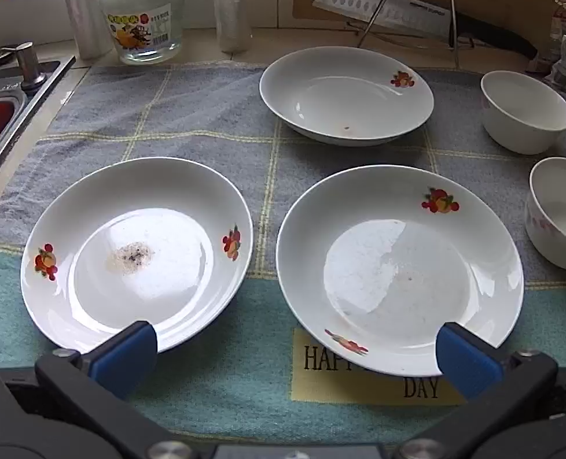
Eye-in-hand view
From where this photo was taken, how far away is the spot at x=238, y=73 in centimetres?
That's 49.7 cm.
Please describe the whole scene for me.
A counter is covered with a grey and teal cloth with yellow lines, and three white plates with red and orange decorations rest on it, one of them with a dark, brownish smudge in the middle. Two white bowls are at the right edge, while a glass jar, a knife and part of a sink are visible toward the back and left. Two dark gripper fingers with blue pads reach in from the bottom.
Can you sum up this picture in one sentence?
Three white dishes with small fruit designs sit on a grey and teal cloth on a counter, with two white bowls to the right and a gripper's fingers in the foreground.
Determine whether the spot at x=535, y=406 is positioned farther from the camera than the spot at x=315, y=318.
No
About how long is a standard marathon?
About 42 kilometres (26 miles)
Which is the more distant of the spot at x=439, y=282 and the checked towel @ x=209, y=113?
My answer is the checked towel @ x=209, y=113.
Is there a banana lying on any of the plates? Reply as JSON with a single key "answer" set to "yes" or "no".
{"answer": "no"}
